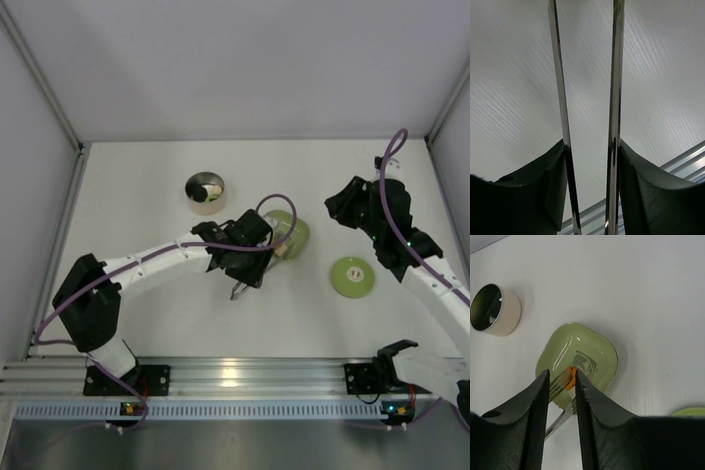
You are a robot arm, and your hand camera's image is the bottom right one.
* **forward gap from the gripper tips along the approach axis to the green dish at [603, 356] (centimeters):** 13.4
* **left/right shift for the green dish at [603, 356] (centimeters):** right: 6.7
